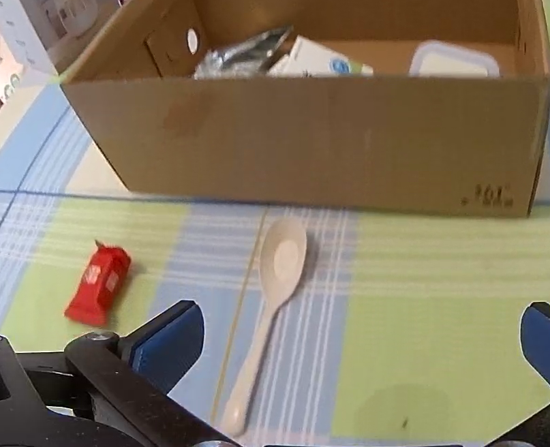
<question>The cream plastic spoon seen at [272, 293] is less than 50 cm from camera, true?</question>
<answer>Yes</answer>
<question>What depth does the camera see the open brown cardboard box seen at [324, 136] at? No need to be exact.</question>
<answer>31 cm</answer>
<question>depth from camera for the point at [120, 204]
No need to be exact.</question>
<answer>45 cm</answer>
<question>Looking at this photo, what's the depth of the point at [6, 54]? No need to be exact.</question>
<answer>121 cm</answer>
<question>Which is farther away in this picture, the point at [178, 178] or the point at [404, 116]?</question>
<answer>The point at [178, 178]</answer>
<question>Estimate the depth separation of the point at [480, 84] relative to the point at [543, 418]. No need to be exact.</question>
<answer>18 cm</answer>
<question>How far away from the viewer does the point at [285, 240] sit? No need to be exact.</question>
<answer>36 cm</answer>
